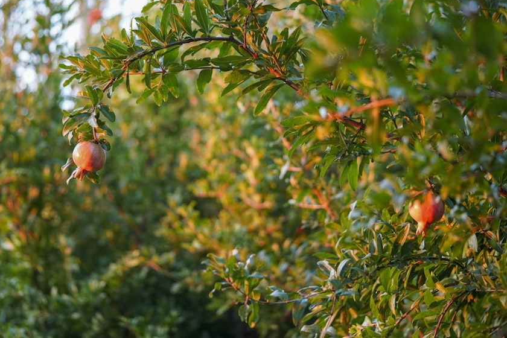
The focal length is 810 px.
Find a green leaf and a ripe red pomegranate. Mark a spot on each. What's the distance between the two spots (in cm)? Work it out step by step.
Green leaf: at (201, 16), depth ≈ 172.4 cm
Ripe red pomegranate: at (426, 210), depth ≈ 155.0 cm
Difference across the image ≈ 58.5 cm
Depth difference = 172.4 − 155.0 = 17.4 cm
Straight-line distance = √(difference across the image² + depth difference²) = √(58.5² + 17.4²) = 61.0 cm
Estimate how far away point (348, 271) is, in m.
1.820
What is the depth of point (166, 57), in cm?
178.8
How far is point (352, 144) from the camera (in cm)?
173.4
